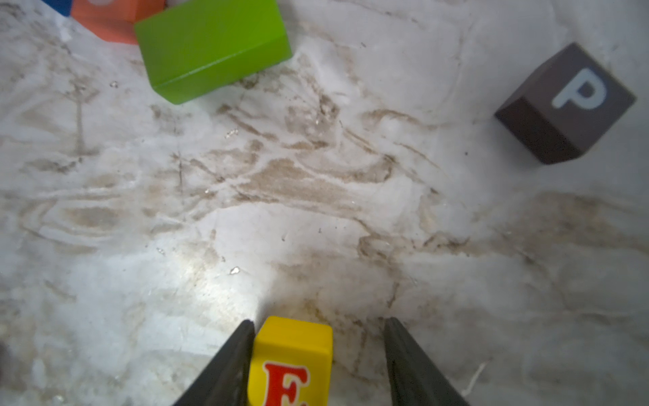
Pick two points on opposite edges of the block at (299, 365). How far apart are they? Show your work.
Real size ~ 2.8 cm
Edge pixels: (251, 359), (330, 369)
Size in the image = sqrt((330 - 251)**2 + (369 - 359)**2) = 80 px
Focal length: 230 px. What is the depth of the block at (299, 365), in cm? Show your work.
Depth = focal length * real size / size in the image = 230 * 2.8 / 80 = 8.1 cm
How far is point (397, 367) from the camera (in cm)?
8.1
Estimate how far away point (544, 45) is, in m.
0.099
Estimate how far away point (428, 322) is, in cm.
9.7
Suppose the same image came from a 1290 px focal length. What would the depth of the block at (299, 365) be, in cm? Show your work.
Depth = focal length * real size / size in the image = 1290 * 2.8 / 80 = 45.1 cm
